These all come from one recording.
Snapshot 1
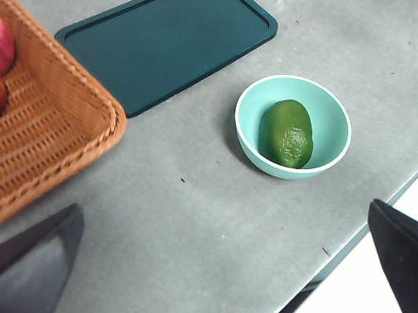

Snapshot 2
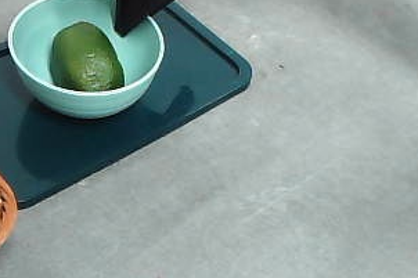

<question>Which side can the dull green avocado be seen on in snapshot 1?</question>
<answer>right</answer>
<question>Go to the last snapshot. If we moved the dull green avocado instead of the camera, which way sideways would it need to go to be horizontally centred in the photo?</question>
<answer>right</answer>
